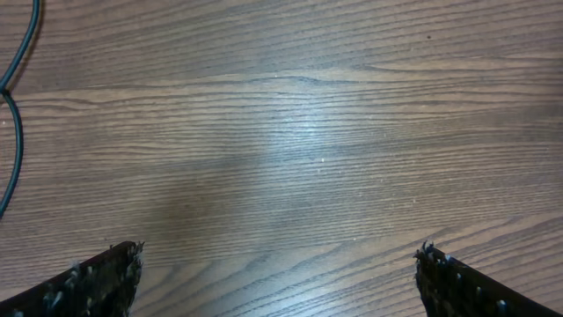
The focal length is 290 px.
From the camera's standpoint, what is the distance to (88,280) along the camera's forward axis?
0.070 metres

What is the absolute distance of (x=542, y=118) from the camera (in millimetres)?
289

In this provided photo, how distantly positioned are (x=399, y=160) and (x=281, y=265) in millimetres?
149

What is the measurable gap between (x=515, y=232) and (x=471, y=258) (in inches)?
2.12

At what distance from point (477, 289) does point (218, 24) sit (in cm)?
26.3

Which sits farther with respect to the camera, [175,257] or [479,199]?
[479,199]

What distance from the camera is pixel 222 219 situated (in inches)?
10.07

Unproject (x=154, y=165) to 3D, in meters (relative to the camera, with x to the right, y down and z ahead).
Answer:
(-0.112, 0.005, 0.250)

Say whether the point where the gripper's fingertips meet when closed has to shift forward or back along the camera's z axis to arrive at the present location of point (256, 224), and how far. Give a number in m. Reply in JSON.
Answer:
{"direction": "forward", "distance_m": 0.164}

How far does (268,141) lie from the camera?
0.260 metres

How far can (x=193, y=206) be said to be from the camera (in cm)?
25.3

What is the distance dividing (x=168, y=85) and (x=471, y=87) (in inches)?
11.41

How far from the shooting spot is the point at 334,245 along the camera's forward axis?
266 mm

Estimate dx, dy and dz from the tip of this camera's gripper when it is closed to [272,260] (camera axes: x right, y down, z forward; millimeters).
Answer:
(-8, 58, 165)

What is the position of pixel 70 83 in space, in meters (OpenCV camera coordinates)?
(-0.181, -0.065, 0.242)

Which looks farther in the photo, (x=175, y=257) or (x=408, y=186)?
(x=408, y=186)

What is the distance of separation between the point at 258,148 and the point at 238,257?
10.0 cm

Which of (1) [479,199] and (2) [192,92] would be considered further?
(1) [479,199]

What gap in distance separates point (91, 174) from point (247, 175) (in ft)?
0.440

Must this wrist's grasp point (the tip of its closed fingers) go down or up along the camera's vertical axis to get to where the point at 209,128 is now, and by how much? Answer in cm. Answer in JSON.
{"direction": "up", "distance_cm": 6.1}

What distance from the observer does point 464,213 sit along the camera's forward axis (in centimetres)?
28.0

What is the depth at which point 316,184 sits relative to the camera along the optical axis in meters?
0.265

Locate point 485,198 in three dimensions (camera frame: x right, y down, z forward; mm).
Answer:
(202, 39, 282)

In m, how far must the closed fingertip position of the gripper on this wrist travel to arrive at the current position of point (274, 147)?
0.171

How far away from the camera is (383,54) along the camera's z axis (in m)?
0.271
